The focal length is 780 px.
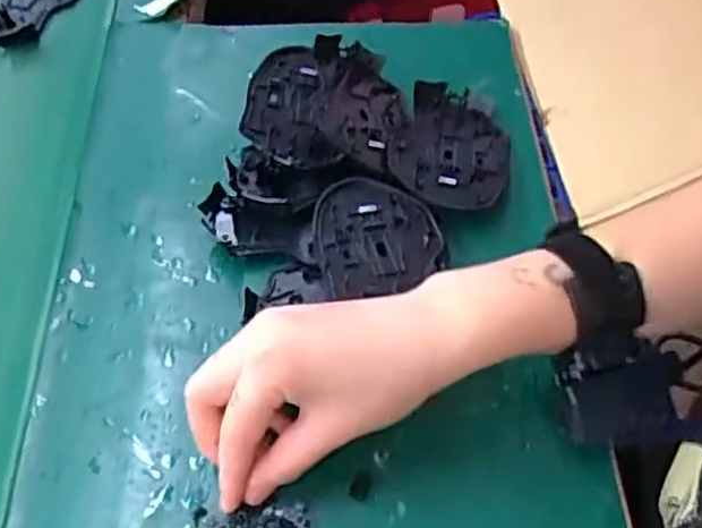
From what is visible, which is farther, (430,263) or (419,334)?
(430,263)

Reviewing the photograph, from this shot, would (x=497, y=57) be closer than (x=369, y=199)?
No

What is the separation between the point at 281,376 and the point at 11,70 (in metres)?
0.39

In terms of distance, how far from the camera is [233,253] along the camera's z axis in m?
0.46

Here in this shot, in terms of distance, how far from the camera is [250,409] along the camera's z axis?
0.34 m

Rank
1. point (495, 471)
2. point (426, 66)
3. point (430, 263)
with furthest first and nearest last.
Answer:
1. point (426, 66)
2. point (430, 263)
3. point (495, 471)

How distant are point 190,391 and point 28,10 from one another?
402mm

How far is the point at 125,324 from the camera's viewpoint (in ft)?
1.44

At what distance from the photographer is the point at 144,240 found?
18.92 inches

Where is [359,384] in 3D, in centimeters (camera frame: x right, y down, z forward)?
(0.4, 5.4, 34.0)

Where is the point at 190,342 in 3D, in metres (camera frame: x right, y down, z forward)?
(-0.087, 0.045, 0.433)

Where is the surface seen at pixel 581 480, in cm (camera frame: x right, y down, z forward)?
(11.4, 10.8, 37.0)

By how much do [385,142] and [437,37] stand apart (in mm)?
127

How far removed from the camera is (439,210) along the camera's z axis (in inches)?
18.39

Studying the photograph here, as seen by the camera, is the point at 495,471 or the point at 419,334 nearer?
the point at 419,334

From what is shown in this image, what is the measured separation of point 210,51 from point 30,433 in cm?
30.4

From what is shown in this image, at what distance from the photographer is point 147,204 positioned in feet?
1.63

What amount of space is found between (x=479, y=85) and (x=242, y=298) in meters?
0.23

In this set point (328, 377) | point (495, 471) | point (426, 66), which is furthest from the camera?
point (426, 66)

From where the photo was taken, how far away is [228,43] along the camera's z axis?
0.59m

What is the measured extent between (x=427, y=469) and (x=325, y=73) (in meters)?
0.28

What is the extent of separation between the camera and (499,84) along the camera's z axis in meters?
0.55

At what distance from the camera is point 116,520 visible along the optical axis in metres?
0.37
